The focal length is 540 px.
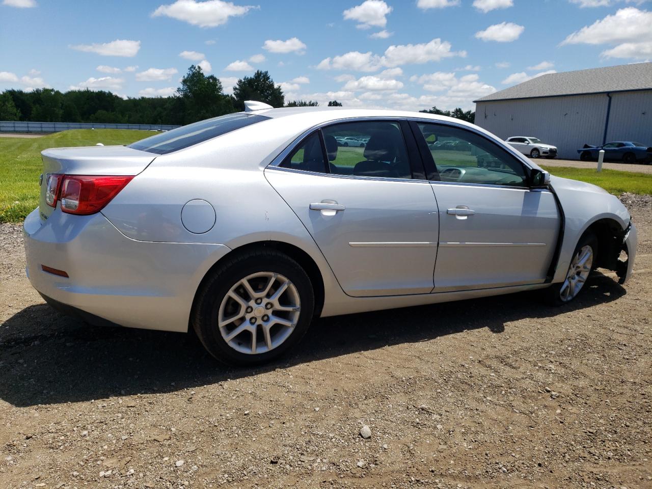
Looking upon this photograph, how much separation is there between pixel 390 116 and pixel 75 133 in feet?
163

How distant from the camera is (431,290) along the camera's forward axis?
403cm

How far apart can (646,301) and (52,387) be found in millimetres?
5006

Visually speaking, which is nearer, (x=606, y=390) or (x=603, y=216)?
(x=606, y=390)

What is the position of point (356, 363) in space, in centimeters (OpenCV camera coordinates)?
(20, 80, 360)

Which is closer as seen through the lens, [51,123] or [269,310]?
[269,310]

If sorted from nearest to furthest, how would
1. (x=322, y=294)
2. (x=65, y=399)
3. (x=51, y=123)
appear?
(x=65, y=399)
(x=322, y=294)
(x=51, y=123)

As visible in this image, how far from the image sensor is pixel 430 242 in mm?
3852

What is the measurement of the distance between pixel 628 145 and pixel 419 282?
34410 mm

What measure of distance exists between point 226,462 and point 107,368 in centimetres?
130

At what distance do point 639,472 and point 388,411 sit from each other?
48.7 inches

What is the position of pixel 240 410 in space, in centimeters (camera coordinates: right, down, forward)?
(-47, 92, 298)

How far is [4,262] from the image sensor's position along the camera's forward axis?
5621 millimetres

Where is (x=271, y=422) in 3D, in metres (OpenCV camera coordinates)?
(-0.29, 0.95, 2.87)

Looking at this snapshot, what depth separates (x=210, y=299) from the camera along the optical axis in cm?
316

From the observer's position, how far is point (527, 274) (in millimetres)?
4480

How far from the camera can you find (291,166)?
346cm

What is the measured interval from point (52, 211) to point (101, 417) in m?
1.21

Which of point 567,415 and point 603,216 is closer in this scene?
point 567,415

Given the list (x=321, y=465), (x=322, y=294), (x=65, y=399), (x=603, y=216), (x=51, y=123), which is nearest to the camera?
(x=321, y=465)

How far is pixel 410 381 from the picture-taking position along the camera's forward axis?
3.38 meters

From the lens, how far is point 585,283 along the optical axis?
217 inches

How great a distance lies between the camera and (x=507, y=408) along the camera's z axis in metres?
3.08
